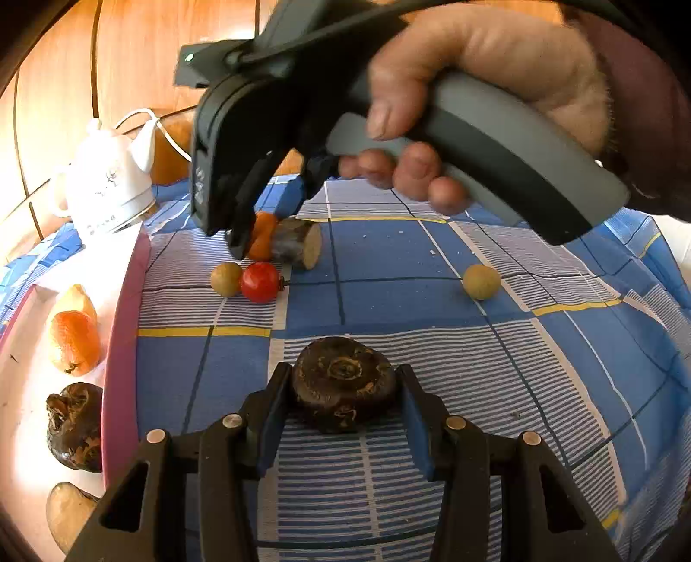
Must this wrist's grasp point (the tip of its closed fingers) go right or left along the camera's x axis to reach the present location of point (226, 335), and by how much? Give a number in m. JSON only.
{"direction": "left", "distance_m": 0.066}

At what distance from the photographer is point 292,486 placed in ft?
0.26

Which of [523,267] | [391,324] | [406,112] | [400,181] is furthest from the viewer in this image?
[523,267]

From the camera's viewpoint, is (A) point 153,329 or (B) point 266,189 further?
(B) point 266,189

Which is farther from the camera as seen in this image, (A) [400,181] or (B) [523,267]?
(B) [523,267]

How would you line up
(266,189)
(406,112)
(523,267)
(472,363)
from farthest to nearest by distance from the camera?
1. (266,189)
2. (523,267)
3. (472,363)
4. (406,112)

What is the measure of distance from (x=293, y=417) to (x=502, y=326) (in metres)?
0.14

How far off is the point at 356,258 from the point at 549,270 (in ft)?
0.65

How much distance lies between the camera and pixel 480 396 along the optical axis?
11.1 centimetres

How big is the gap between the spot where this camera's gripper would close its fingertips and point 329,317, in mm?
36

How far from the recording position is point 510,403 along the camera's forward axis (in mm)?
106

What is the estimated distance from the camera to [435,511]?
0.07m

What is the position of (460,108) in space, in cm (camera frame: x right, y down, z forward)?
(3.7, -6.0, 6.1)

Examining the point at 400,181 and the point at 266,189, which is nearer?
the point at 400,181

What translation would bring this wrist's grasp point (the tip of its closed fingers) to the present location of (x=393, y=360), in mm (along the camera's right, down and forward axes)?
(25, -5, 1)

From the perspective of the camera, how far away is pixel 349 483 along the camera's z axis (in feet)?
0.27

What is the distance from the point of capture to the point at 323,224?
0.25m

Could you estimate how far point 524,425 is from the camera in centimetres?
9.5

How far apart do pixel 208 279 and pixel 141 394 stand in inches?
3.98

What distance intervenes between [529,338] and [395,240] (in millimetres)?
142

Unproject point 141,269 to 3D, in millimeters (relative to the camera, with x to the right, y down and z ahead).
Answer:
(-169, -26, 173)

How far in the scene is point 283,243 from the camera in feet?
0.59

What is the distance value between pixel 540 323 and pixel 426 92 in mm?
164

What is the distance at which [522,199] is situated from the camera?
0.07 metres

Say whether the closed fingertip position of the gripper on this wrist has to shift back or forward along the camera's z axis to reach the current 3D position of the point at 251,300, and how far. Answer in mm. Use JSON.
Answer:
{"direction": "forward", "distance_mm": 28}

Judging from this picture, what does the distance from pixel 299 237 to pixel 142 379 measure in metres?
0.14

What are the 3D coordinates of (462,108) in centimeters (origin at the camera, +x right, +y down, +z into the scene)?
(3.7, -6.0, 6.0)
